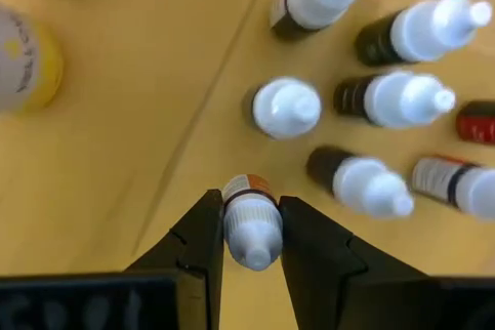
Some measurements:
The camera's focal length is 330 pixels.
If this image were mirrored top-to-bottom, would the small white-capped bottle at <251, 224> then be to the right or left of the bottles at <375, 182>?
left

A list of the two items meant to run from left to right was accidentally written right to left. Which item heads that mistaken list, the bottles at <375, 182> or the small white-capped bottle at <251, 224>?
the bottles

